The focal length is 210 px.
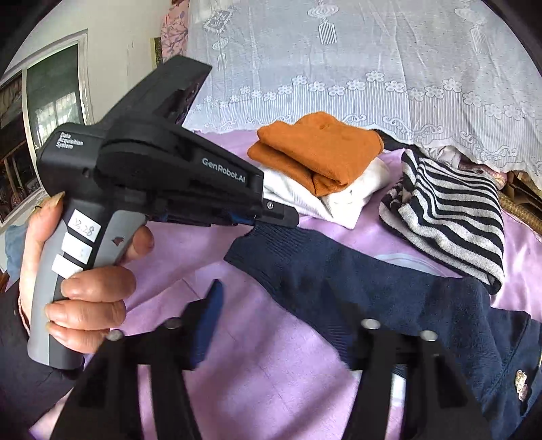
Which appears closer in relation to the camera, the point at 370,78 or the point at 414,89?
the point at 414,89

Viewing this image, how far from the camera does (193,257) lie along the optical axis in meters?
0.224

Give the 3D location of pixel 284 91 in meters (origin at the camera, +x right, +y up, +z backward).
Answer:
(0.037, 0.466, -0.584)

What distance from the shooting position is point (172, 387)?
0.045 m

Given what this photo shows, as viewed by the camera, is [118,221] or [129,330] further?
[129,330]

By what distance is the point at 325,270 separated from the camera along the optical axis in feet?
0.650

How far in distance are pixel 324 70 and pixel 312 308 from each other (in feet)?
2.106

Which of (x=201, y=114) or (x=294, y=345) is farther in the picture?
(x=201, y=114)

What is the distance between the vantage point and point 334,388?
0.373 feet

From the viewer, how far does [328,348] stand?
0.141 metres

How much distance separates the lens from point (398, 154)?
39.5cm

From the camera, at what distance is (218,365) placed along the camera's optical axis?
5.21 inches

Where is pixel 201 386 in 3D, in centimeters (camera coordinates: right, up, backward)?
(-5.3, -11.6, -11.7)

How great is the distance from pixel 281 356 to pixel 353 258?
12.3cm

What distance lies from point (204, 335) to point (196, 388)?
8.7 centimetres

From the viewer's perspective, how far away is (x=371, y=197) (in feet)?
1.020

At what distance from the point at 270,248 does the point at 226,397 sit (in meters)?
0.151

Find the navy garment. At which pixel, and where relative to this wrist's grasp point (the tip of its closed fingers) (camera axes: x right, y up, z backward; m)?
[390, 298], offset (0.108, -0.026, -0.036)
